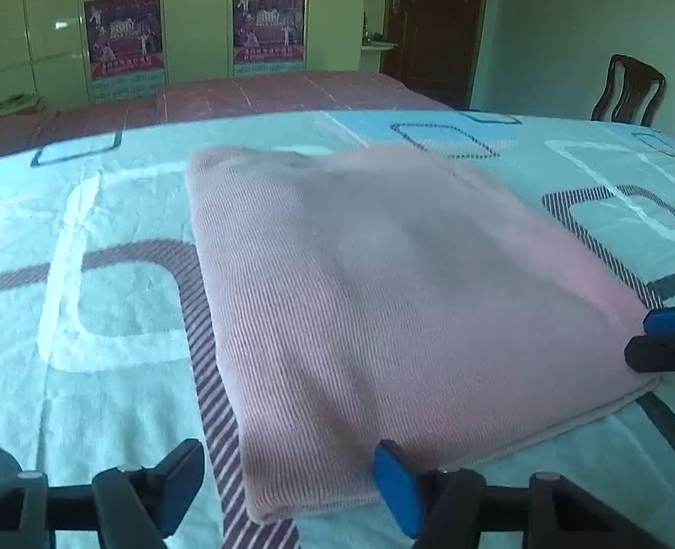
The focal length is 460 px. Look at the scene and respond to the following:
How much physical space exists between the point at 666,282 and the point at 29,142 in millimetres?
1757

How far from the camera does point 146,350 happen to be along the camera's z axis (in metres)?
0.22

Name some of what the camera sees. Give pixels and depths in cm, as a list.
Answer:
- wooden chair (627, 88): 209.0 cm
- wooden door (437, 5): 290.9 cm

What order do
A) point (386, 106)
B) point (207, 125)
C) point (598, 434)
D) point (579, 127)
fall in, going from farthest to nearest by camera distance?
point (386, 106)
point (579, 127)
point (207, 125)
point (598, 434)

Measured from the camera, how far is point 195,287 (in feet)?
0.87

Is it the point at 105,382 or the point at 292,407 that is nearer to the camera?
the point at 292,407

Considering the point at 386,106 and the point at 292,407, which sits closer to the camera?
the point at 292,407

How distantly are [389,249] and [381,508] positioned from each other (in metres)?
0.15

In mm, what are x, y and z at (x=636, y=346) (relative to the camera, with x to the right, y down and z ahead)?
(162, 32, 205)

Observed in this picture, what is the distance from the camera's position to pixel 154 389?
200mm

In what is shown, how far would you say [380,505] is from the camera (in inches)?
6.30

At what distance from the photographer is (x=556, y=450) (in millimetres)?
188

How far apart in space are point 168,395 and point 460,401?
0.13 meters

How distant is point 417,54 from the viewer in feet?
10.15

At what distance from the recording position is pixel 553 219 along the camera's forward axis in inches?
15.98

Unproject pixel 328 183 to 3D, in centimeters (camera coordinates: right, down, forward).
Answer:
(-0.5, -6.4, 31.9)

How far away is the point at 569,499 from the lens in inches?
3.15

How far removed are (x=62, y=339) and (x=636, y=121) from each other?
2.85 m
